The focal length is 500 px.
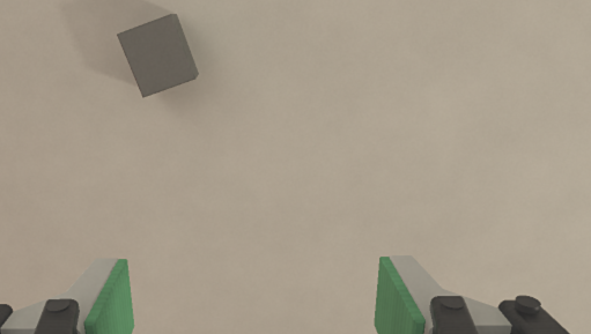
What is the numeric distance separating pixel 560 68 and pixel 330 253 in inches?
5.77

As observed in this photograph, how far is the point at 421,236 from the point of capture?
10.99 inches

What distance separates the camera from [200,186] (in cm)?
25.6

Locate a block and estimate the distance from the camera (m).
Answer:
(159, 54), 0.213 m

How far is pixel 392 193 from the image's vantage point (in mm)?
270

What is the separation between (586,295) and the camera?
30.3 cm

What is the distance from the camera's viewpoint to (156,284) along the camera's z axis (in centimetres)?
26.8

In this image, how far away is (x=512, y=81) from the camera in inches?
10.26

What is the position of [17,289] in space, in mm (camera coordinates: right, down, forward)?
(-155, 69, 259)

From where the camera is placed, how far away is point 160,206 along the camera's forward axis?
0.839ft

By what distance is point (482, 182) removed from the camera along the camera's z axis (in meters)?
0.274

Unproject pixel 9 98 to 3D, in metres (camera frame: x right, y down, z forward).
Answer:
(-0.140, -0.033, 0.231)
